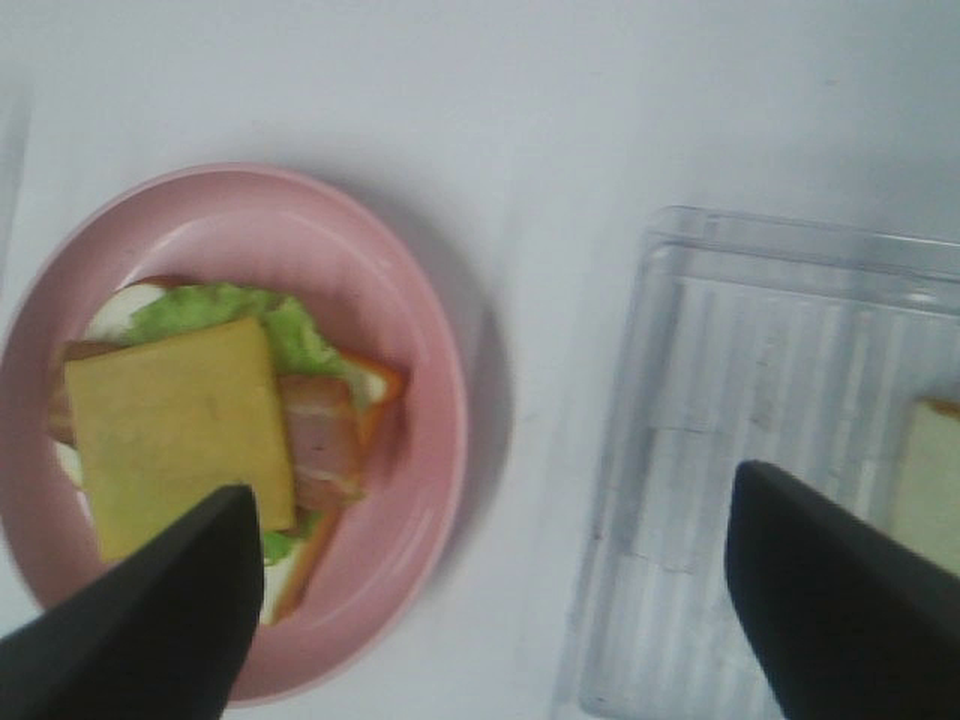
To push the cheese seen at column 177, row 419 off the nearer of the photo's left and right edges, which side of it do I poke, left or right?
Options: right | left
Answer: right
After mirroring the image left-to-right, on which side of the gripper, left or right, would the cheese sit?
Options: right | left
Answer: right
